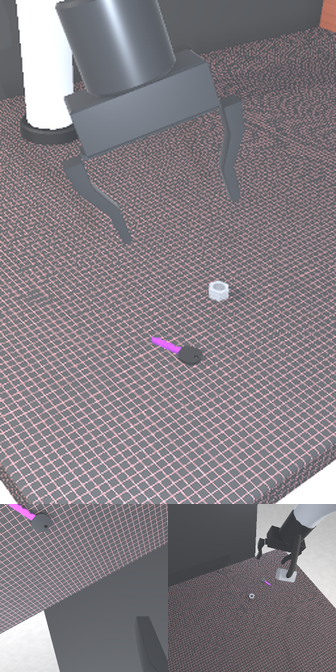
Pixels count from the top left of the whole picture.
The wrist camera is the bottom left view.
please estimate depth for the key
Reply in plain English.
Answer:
The depth is 23.0 cm.
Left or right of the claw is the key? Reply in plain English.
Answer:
I'm going with left.
